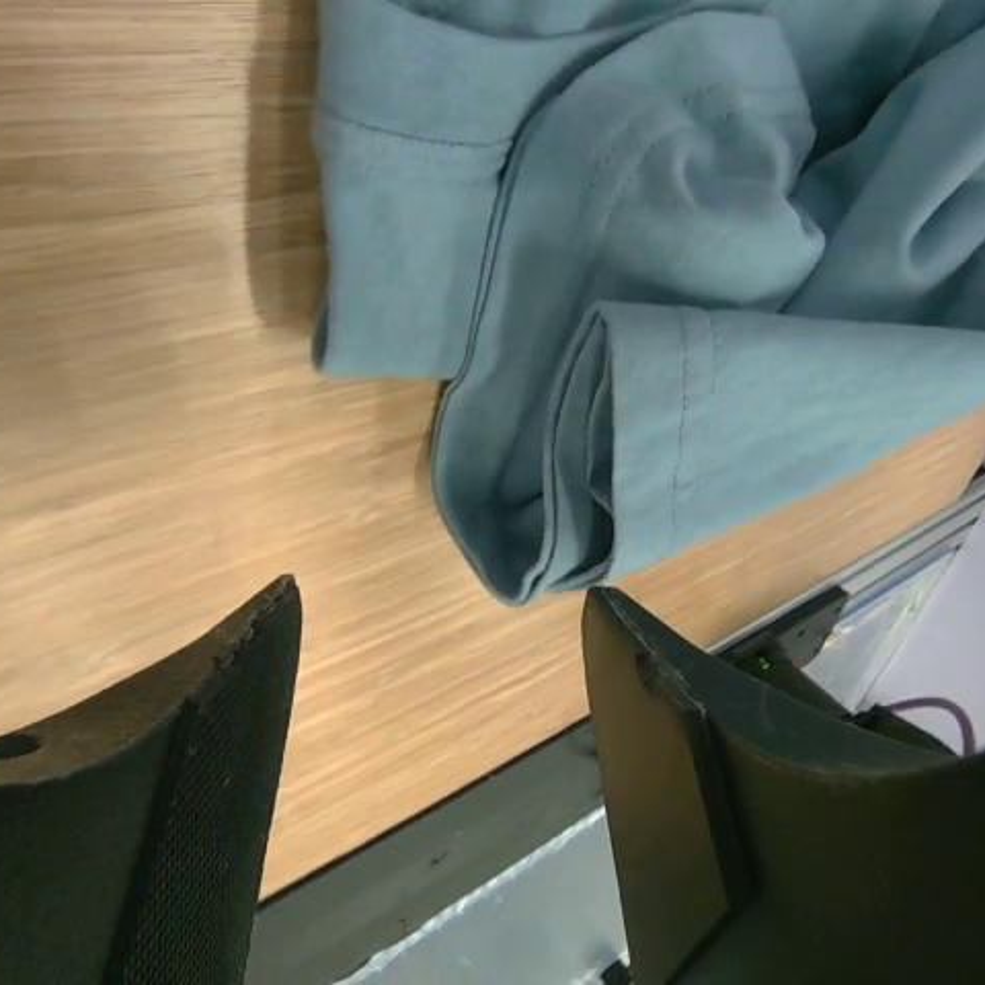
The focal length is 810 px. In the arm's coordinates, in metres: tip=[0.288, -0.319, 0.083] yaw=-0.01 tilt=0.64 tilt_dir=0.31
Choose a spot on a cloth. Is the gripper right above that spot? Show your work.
Cloth: pixel (706, 251)
Spot straight below the gripper: (279, 421)
Error right in the picture ≈ 0.073 m
Error up in the picture ≈ 0.044 m
Picture right, in the arm's axes = (cos(yaw), sin(yaw)) = (cos(-0.01), sin(-0.01)) = (1.000, -0.010)
Picture up, in the arm's axes = (-sin(yaw), cos(yaw)) = (0.010, 1.000)
Move = error right × picture right + error up × picture up = 0.073 × (1.000, -0.010) + 0.044 × (0.010, 1.000) = (0.073, 0.043) m
Goal = tip + move = (0.288, -0.319) + (0.073, 0.043) = (0.361, -0.276) m
Distance to move = √(0.073² + 0.043²) = 0.085 m
Lined up (within 0.02 m)? 0.085 ≥ 0.02, so no
